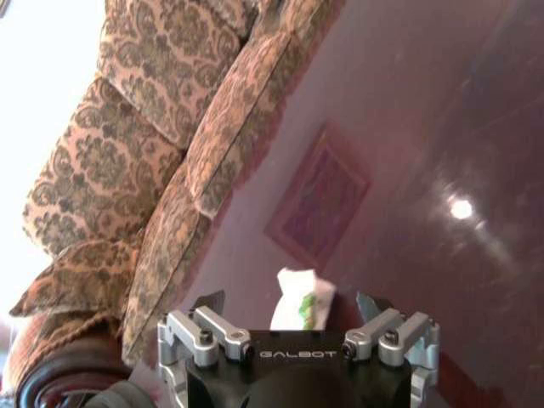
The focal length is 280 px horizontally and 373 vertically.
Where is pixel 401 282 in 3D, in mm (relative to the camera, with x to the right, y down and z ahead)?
(104, 45, 225)

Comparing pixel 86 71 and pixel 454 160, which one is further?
pixel 86 71

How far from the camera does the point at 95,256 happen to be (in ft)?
3.890

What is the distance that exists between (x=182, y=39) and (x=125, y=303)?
3.093ft

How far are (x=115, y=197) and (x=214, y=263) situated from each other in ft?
3.711

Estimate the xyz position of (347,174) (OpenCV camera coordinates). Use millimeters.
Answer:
(88, -32, 332)

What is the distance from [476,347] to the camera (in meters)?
0.170

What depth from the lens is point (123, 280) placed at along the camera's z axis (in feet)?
3.819

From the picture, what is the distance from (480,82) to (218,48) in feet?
4.326

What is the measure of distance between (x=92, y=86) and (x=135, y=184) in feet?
1.334

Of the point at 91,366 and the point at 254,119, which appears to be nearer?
the point at 254,119

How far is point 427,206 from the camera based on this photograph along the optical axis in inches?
9.17

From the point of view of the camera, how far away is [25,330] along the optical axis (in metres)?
1.074

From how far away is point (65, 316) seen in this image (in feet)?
3.476

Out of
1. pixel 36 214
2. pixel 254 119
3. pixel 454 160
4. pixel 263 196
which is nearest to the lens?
pixel 454 160

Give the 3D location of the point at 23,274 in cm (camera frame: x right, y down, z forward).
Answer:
(-153.1, 29.8, 167.8)

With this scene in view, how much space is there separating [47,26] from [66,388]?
132.1 centimetres

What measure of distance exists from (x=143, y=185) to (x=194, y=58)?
1.801 feet

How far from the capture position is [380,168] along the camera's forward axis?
0.293m

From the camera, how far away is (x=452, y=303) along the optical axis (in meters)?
0.189

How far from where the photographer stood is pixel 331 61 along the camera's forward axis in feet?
1.576

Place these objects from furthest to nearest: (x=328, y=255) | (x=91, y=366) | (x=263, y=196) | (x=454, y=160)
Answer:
(x=91, y=366) → (x=263, y=196) → (x=328, y=255) → (x=454, y=160)
